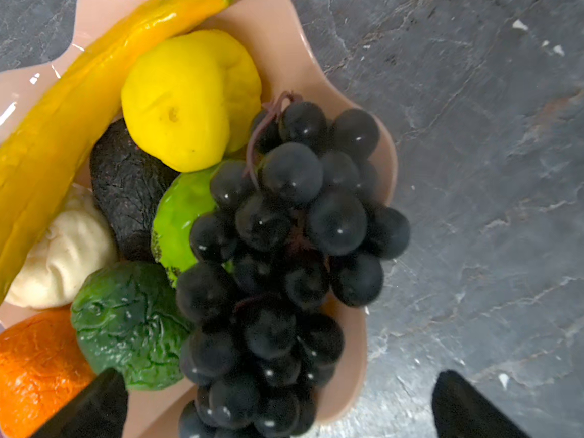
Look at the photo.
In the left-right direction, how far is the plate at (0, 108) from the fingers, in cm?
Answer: 16.7 cm left
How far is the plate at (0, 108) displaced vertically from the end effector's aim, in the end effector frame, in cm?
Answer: 3.7 cm up
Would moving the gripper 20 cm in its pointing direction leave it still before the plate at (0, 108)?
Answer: no
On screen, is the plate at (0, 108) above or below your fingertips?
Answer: above
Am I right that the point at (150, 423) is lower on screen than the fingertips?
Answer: yes
